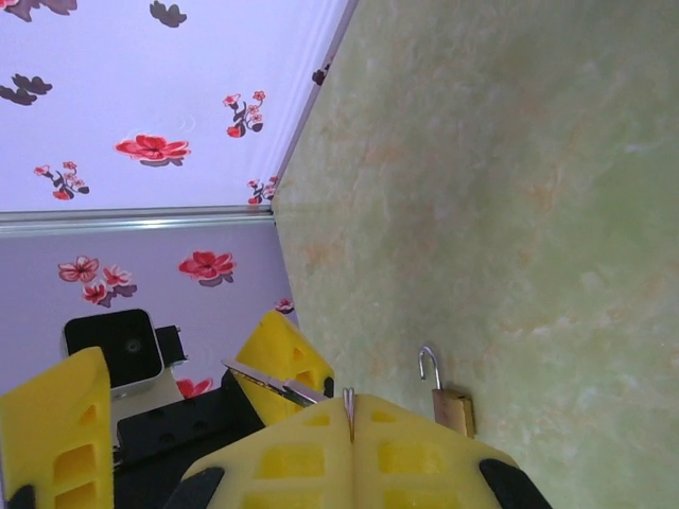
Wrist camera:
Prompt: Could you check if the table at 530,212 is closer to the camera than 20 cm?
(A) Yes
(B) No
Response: B

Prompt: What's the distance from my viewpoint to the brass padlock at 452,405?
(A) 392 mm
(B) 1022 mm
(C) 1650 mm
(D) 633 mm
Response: A

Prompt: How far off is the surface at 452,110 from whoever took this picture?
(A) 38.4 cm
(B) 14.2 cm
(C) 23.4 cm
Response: A

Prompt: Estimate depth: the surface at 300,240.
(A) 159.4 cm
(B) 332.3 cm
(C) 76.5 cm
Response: C

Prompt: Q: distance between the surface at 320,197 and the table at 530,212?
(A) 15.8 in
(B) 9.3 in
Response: A

